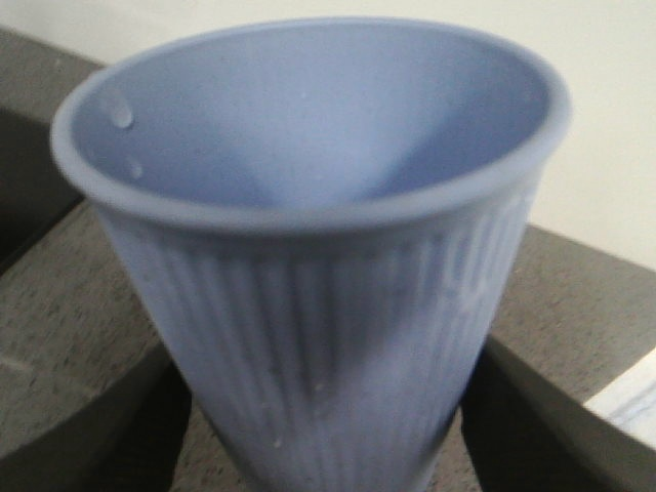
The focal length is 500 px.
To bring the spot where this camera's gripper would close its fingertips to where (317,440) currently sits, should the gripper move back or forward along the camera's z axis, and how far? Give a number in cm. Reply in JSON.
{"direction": "back", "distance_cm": 3.1}

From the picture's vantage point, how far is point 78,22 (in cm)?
39.9

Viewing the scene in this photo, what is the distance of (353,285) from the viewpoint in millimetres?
60

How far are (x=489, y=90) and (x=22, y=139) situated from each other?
0.320 metres

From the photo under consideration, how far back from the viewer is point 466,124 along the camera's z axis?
0.106m

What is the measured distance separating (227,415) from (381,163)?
0.070 m

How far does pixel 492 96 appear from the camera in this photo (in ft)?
0.322

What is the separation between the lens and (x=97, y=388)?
230mm

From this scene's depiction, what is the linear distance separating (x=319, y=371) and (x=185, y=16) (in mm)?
374

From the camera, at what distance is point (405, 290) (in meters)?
0.063

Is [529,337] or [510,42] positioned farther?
[529,337]

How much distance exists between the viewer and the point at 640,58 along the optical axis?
1.094 ft

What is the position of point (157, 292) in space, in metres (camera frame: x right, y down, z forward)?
(-0.024, 0.008, 0.070)

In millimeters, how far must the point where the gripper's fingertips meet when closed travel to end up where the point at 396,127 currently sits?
59

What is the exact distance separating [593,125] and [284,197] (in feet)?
1.037

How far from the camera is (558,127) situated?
0.070 meters

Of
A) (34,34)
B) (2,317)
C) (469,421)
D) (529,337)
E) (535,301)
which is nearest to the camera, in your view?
(469,421)

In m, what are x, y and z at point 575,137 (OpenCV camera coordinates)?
(0.180, -0.072, 0.373)

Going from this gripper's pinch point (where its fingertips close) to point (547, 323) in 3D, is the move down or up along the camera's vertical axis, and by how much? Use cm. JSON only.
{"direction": "down", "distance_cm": 2.8}

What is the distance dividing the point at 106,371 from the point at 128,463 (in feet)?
0.615

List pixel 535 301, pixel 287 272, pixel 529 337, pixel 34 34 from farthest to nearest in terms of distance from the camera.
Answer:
1. pixel 34 34
2. pixel 535 301
3. pixel 529 337
4. pixel 287 272

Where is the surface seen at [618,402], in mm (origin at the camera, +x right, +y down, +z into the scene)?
(177, 103, 312)

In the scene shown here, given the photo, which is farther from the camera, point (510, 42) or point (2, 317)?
point (2, 317)

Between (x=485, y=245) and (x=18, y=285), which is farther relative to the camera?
(x=18, y=285)

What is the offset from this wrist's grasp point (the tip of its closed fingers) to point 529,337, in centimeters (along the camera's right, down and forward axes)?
(12.9, 3.5, 21.3)

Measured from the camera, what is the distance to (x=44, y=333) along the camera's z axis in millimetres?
242
